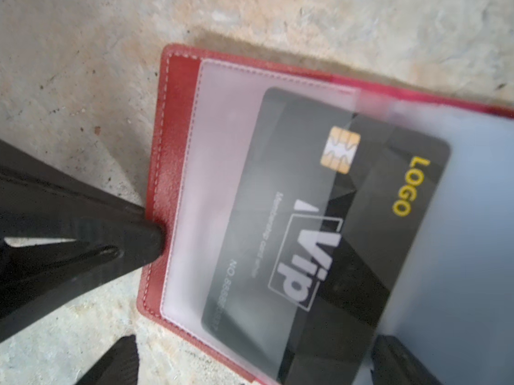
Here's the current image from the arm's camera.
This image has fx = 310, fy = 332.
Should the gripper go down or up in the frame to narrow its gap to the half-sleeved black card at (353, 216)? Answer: up
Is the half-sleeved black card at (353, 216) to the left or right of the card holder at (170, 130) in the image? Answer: right
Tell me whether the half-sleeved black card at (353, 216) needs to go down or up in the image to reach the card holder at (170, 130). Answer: up
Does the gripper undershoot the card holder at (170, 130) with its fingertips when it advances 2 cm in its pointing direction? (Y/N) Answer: Y.
